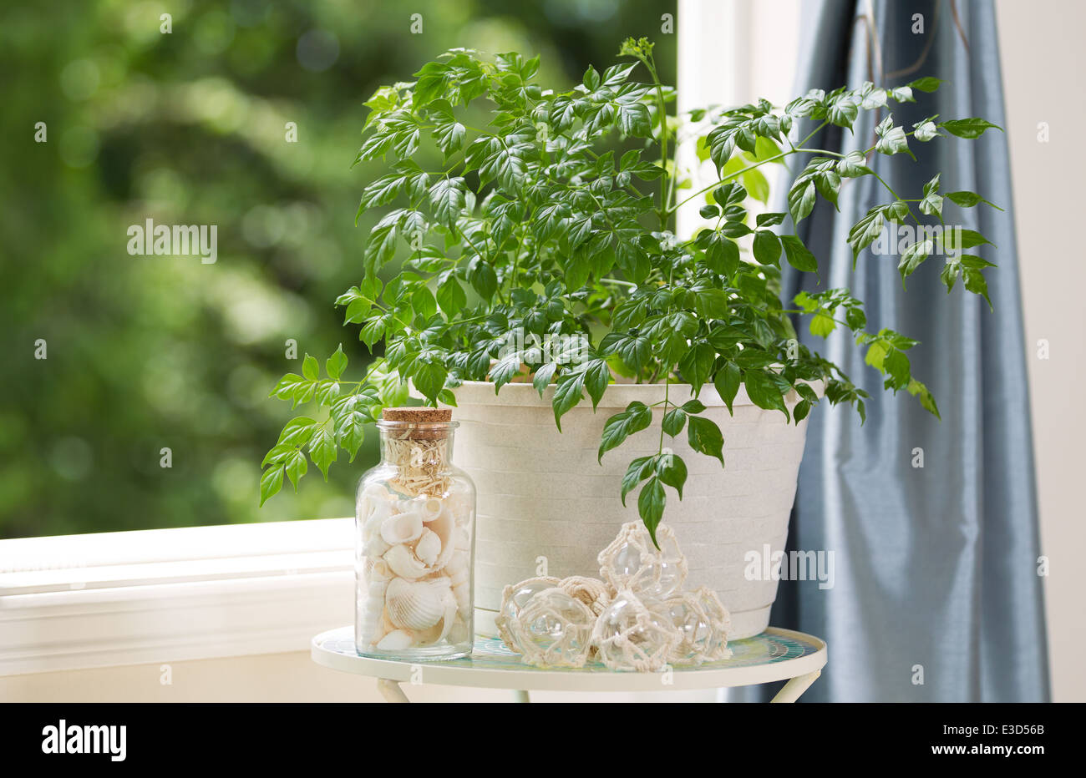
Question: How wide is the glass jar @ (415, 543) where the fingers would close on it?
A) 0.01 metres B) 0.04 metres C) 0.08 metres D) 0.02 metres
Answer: C

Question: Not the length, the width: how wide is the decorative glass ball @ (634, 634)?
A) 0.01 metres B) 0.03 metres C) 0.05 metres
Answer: C

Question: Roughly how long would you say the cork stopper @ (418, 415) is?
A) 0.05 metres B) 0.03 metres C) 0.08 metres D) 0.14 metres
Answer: A

